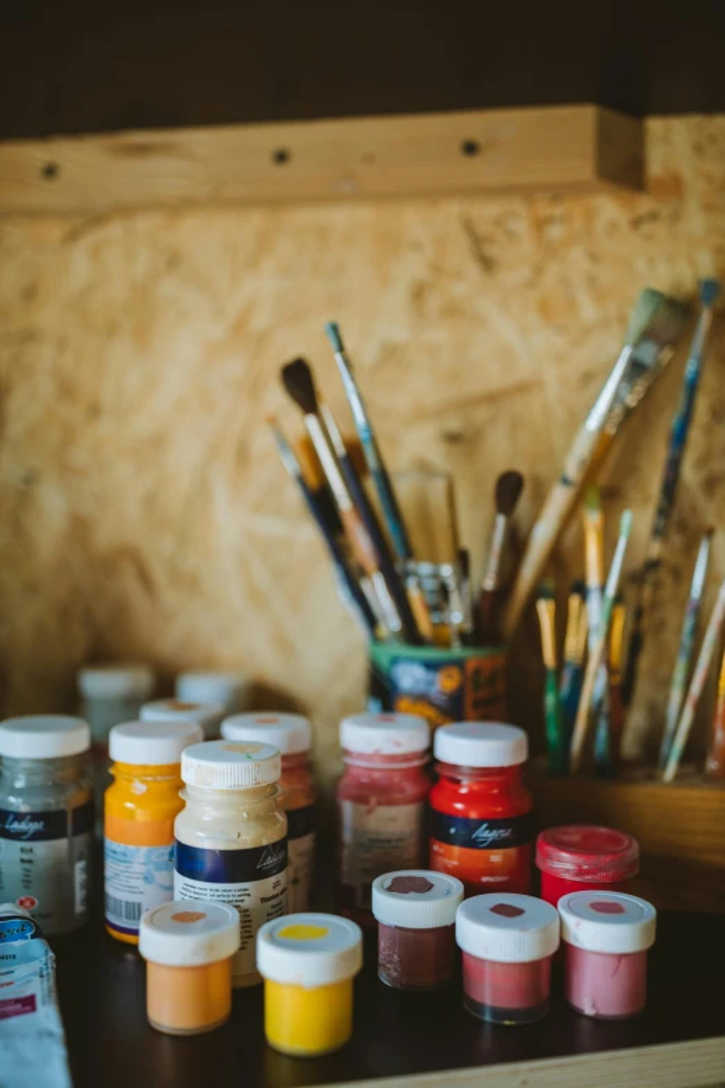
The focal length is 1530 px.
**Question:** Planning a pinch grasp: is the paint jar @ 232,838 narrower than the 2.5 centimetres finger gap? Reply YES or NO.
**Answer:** NO.

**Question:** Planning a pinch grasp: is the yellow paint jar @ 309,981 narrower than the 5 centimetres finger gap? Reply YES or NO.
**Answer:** YES.

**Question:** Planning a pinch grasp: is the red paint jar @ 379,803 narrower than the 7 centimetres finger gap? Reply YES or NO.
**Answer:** YES.

